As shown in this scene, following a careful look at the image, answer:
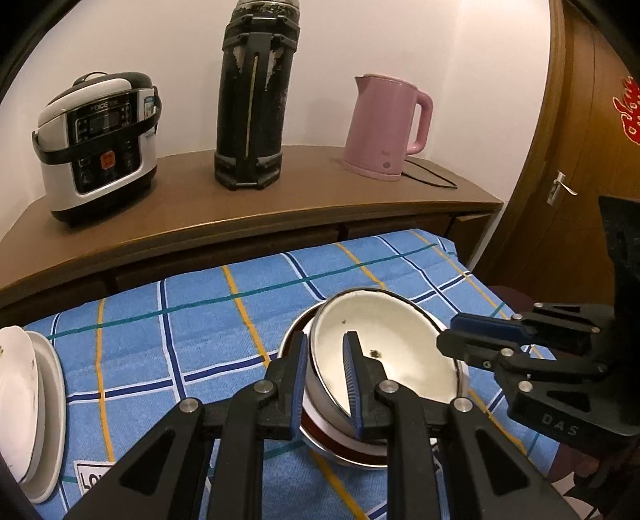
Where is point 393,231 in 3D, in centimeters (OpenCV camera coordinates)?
(12.9, -8.2, 43.6)

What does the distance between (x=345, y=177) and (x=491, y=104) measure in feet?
2.361

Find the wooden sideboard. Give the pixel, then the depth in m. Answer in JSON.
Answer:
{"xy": [300, 191], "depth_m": 0.359}

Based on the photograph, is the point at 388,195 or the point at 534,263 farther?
the point at 534,263

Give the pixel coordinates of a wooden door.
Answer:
(580, 159)

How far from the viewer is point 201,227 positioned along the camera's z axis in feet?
0.831

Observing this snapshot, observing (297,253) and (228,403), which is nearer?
(228,403)

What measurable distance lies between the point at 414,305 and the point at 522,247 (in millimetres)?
919

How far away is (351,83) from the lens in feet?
1.845

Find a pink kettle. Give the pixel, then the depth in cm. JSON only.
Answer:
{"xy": [384, 127], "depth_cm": 42.0}

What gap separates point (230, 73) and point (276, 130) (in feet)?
0.386

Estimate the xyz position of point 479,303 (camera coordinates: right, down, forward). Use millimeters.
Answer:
(225, 39, 301)

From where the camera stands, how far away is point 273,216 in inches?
11.66

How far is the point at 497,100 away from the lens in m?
0.540

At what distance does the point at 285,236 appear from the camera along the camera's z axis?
0.326 m

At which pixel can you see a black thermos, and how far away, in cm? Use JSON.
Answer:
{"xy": [252, 99], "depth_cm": 24.2}

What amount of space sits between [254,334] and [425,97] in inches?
22.39

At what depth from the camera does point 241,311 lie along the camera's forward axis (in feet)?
0.743

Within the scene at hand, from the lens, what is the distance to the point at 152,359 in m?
0.166

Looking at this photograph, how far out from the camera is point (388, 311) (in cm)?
16.8

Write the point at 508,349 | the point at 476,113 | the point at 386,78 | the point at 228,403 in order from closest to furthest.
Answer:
the point at 228,403 < the point at 508,349 < the point at 386,78 < the point at 476,113

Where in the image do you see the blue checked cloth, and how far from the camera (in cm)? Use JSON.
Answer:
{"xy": [200, 320], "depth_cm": 20.8}

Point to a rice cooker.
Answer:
(100, 139)
